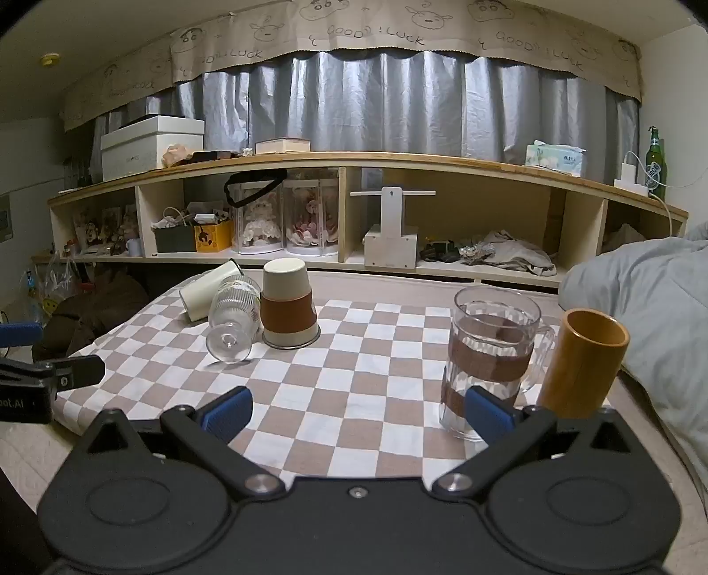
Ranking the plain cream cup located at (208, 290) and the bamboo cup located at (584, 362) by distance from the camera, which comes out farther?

The plain cream cup

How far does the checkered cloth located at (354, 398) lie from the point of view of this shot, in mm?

342 mm

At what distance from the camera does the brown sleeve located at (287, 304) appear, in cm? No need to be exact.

41 cm

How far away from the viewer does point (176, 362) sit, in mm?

385 mm

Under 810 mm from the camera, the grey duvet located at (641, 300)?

Yes

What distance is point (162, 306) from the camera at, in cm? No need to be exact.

52 cm

